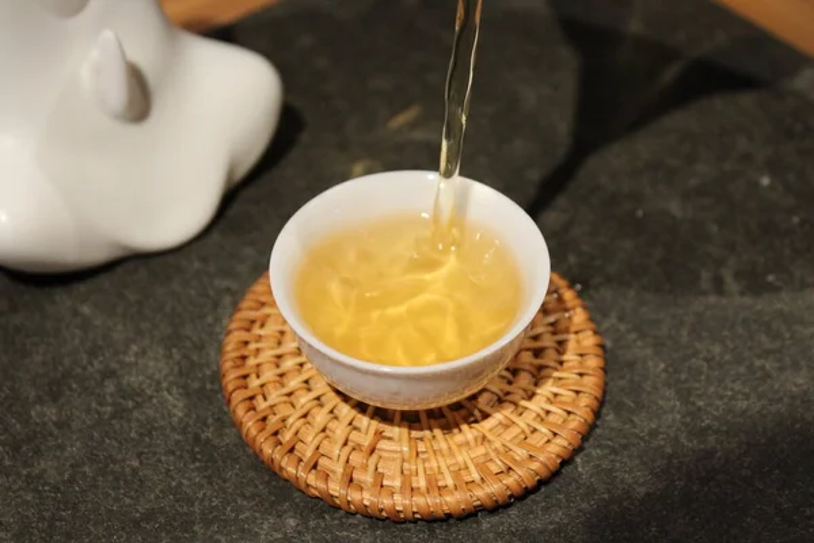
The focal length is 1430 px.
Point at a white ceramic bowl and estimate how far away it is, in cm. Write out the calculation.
Pixel: (388, 204)
Edges: (272, 258), (537, 307)
Apparent size = sqrt((537 - 272)**2 + (307 - 258)**2) = 269 px
True size ~ 6.9 cm
Distance = focal length * true size / apparent size = 1430 * 6.9 / 269 = 36.7 cm
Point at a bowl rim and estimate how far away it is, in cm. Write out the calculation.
Pixel: (410, 371)
Edges: (272, 287), (546, 289)
Apparent size = sqrt((546 - 272)**2 + (289 - 287)**2) = 274 px
True size ~ 6.7 cm
Distance = focal length * true size / apparent size = 1430 * 6.7 / 274 = 35.0 cm
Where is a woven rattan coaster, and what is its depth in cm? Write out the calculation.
Pixel: (414, 443)
Edges: (235, 418), (593, 418)
Apparent size = 593 - 235 = 358 px
True size ~ 9.4 cm
Distance = focal length * true size / apparent size = 1430 * 9.4 / 358 = 37.5 cm
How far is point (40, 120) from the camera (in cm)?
41.3
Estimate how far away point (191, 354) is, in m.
0.413
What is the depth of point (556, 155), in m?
0.480
